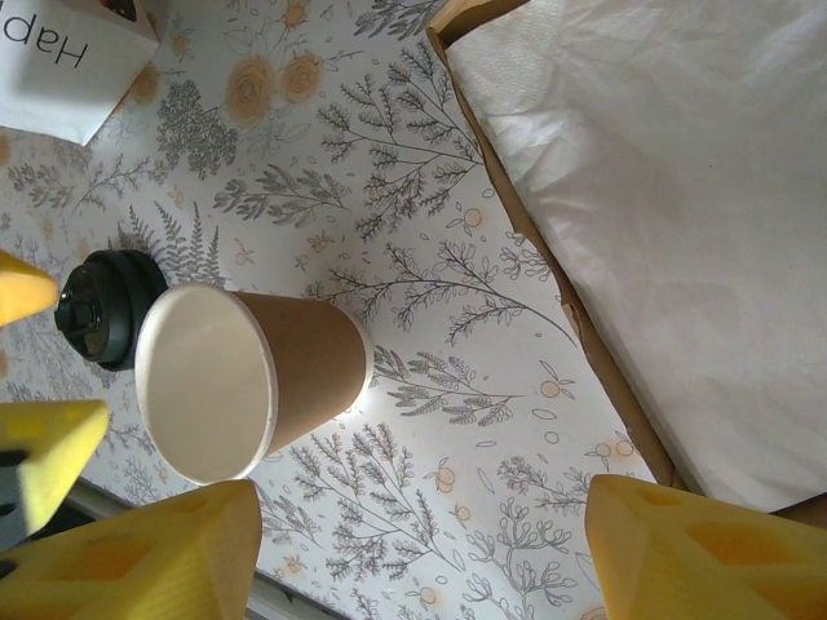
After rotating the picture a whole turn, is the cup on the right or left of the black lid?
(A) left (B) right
B

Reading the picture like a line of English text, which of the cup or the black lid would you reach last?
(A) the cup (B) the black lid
A

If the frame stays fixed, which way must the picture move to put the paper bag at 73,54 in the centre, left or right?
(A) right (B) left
A

